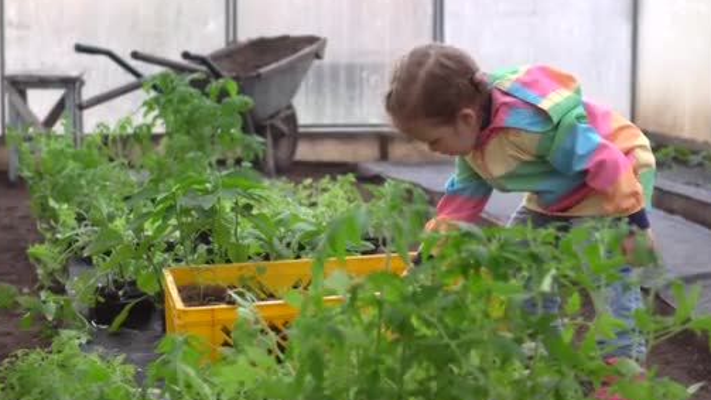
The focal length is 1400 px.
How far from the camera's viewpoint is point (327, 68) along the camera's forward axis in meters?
10.6

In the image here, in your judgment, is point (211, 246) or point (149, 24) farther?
point (149, 24)

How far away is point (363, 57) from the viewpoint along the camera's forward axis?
10.6m

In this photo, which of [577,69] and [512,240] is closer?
[512,240]

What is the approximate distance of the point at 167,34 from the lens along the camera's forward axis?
10.3 metres

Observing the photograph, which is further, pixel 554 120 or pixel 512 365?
pixel 554 120

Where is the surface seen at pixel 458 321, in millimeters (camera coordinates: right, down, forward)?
(151, 178, 2049)

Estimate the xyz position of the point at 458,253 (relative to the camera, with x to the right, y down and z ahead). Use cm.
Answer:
(15, 8, 206)

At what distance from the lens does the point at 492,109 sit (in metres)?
3.19

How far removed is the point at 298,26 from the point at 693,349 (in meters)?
6.44

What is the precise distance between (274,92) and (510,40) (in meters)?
2.48

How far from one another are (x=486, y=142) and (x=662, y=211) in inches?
171

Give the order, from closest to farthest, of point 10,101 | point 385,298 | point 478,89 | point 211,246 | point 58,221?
point 385,298 → point 478,89 → point 211,246 → point 58,221 → point 10,101

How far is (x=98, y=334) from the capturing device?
4171 mm

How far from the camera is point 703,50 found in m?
9.66

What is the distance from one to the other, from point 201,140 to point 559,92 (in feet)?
8.94

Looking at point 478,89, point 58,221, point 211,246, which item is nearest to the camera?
point 478,89

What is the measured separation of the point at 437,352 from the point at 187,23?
8593 millimetres

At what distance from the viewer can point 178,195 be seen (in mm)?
3680

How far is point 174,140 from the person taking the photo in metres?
5.74

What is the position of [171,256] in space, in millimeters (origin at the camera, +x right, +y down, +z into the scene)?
(-538, 165, 4105)

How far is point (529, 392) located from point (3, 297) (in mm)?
2321

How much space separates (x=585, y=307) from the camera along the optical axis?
5.32 meters
